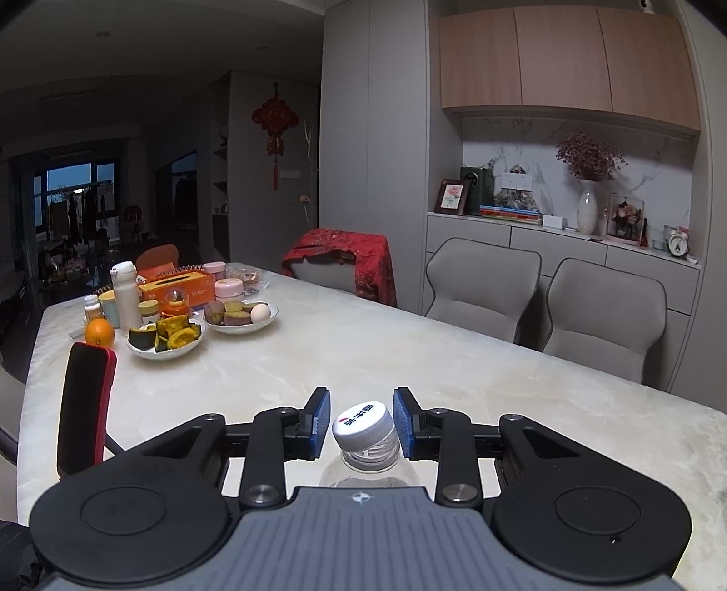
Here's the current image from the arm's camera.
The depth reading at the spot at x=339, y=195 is 71.4 in.
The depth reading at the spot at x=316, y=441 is 3.6 in.
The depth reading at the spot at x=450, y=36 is 47.3 in.
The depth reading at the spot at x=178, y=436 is 3.0 in.
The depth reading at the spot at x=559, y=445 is 2.8 in.
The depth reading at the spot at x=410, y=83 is 52.9 in.
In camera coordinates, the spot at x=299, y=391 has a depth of 20.0 in.
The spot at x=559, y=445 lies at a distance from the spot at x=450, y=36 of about 72.1 in.
